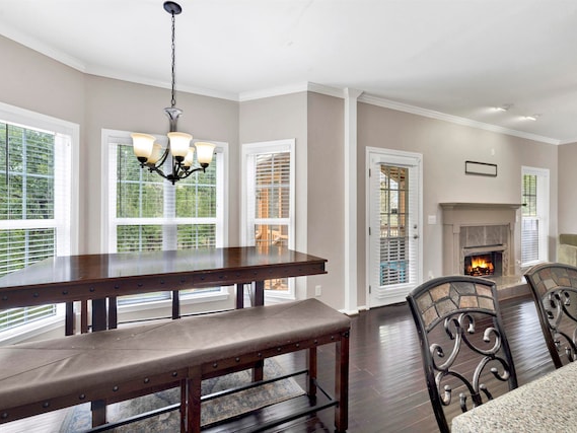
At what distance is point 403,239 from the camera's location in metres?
4.27

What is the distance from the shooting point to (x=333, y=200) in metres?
3.72

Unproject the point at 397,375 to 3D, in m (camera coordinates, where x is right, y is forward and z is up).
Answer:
(0.88, 2.40, -1.29)

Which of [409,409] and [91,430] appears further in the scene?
[409,409]

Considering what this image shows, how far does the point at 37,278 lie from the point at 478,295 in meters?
2.02

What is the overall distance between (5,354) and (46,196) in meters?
1.95

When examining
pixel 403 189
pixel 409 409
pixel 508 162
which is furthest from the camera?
pixel 508 162

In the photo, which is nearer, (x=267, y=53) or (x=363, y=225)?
(x=267, y=53)

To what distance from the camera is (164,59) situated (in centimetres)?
300

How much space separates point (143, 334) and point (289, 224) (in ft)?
7.35

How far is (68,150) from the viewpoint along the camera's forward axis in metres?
3.02

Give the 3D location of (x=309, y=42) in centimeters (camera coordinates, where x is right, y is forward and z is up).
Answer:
(19, 268, 158)

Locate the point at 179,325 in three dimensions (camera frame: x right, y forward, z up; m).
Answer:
(-0.63, 1.73, -0.63)

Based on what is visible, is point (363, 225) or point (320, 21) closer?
point (320, 21)

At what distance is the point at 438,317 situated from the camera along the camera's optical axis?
1041mm

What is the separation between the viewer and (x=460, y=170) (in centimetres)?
477

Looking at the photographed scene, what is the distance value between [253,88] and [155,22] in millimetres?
1422

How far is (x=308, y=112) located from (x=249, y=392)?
9.60ft

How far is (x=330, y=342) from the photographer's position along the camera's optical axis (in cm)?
176

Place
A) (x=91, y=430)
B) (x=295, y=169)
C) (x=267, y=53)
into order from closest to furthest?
1. (x=91, y=430)
2. (x=267, y=53)
3. (x=295, y=169)

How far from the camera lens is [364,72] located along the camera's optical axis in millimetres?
3272

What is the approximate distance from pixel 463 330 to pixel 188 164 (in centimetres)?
226

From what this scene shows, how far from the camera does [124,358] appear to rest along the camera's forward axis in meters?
1.36
